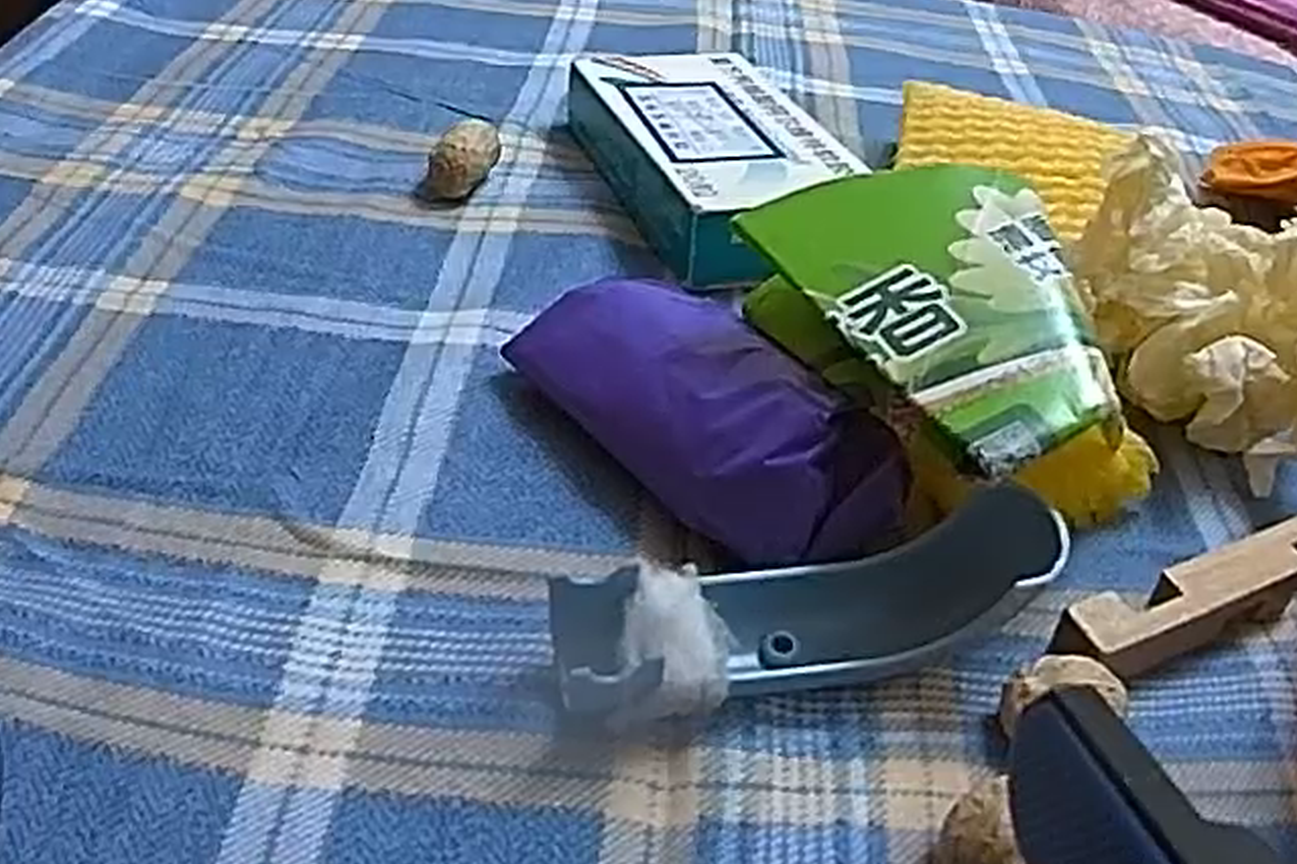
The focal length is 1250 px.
Is the purple packet at x=682, y=391 thinner than 0.6 inches across? Yes or no?
=> No
For a robot that picked up the purple packet at x=682, y=391, which way would it carry it to reach the green packet at x=940, y=281, left or right in the frame?
=> Right
